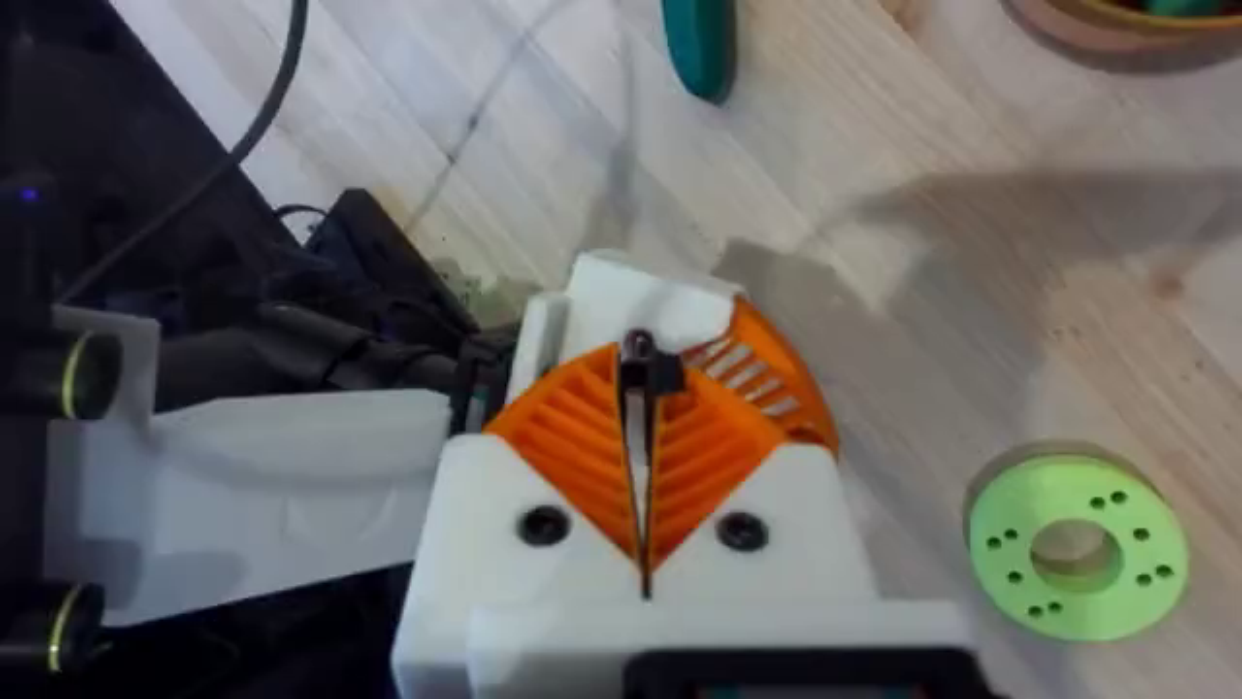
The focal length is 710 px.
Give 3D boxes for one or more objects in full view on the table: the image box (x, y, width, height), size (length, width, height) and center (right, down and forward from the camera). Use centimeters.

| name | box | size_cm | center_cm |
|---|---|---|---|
| green plastic ring | [968, 454, 222, 187] | [8.8, 8.6, 1.9] | [21.5, 9.2, 33.8] |

